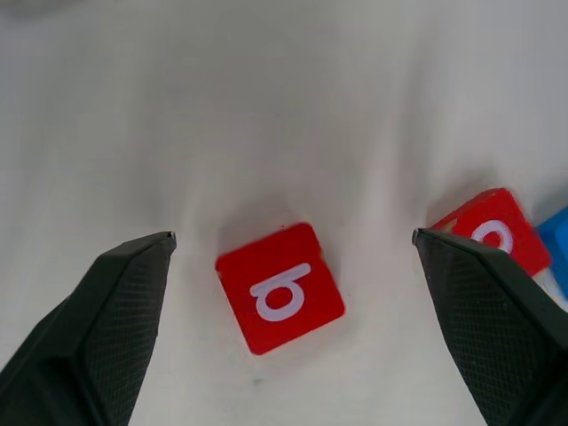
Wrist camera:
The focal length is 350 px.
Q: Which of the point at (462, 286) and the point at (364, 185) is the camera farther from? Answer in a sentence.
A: Of the point at (462, 286) and the point at (364, 185), the more remote from the camera is the point at (364, 185).
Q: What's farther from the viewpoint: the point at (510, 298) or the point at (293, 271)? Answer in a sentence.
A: Comparing how far the point at (510, 298) and the point at (293, 271) are from the camera, the farther is the point at (293, 271).
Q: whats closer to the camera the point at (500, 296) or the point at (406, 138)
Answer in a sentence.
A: Between the point at (500, 296) and the point at (406, 138), the one closer to the camera is the point at (500, 296).
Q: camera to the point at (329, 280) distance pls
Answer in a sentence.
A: Relative to the camera, the point at (329, 280) sits at a depth of 114 mm.
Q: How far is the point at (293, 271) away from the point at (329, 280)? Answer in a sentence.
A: The real-world distance between the point at (293, 271) and the point at (329, 280) is approximately 12 mm.
